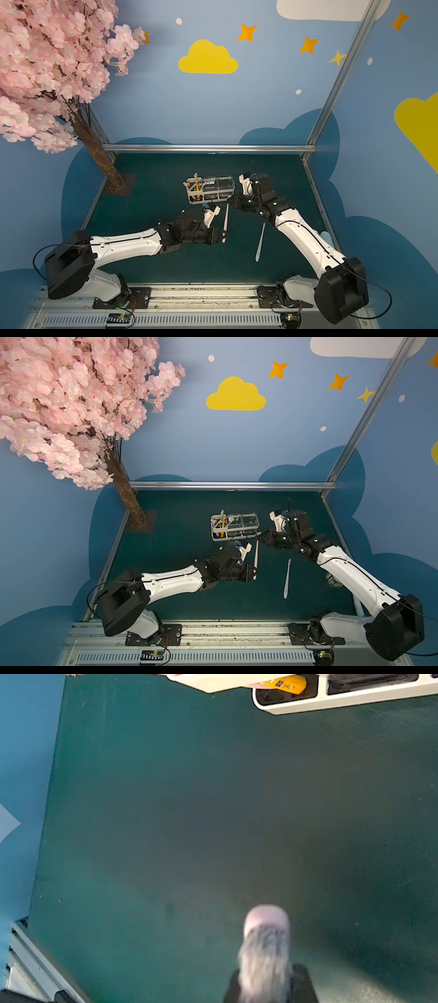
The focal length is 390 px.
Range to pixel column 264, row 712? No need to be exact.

35 cm

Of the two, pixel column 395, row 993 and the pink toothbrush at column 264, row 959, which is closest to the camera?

the pink toothbrush at column 264, row 959

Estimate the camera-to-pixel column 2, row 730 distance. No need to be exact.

66 cm

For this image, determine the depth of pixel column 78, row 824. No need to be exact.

61 cm

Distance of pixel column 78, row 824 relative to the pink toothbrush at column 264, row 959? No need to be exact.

56 cm

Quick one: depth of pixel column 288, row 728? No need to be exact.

33 cm

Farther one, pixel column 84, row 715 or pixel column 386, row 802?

pixel column 84, row 715

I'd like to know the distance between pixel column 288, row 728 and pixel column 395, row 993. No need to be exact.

20 cm

